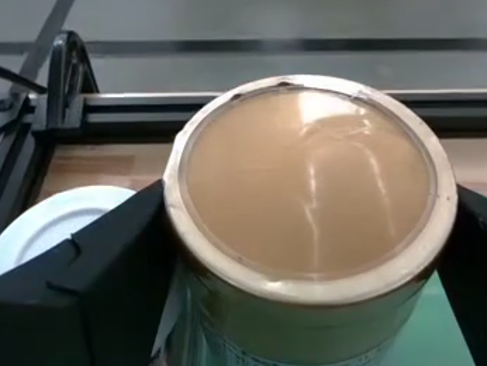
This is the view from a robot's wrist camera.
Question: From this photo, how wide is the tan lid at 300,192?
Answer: 5.5 centimetres

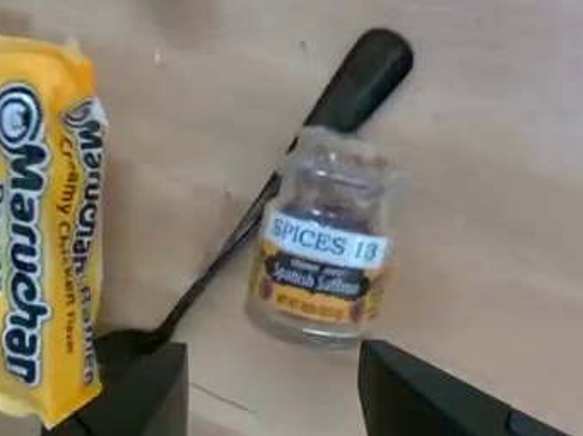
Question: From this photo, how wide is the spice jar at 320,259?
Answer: 3.7 centimetres

